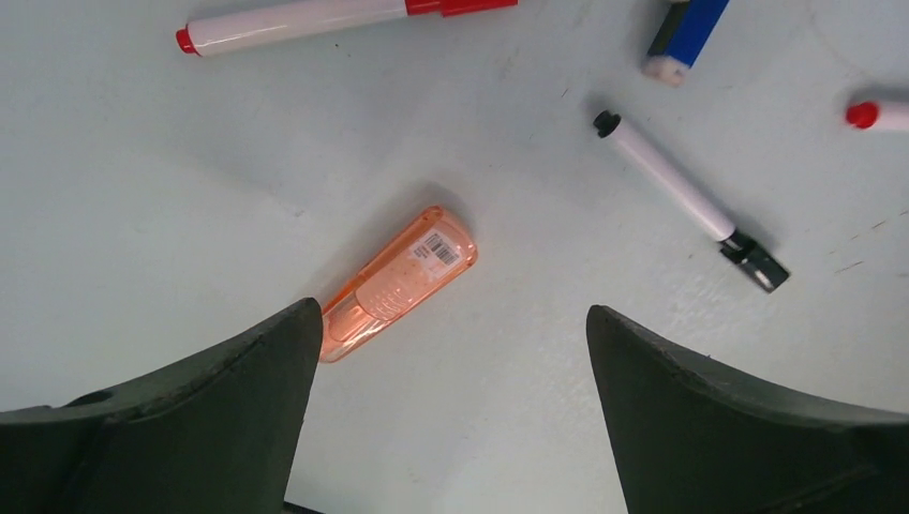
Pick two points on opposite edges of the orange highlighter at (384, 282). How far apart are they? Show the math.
Physical size: about 2.4 cm
Endpoints: (370, 262), (406, 312)
Size in pixels = sqrt((406 - 370)^2 + (312 - 262)^2) = 62 px
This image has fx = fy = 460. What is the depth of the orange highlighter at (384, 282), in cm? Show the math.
Distance = focal length * physical size / size in pixels = 460 * 2.4 / 62 = 17.8 cm
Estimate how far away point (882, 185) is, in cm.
18.3
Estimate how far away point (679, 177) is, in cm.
16.9
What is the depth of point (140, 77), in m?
0.150
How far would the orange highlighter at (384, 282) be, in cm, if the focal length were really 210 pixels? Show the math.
Distance = focal length * physical size / size in pixels = 210 * 2.4 / 62 = 8.1 cm
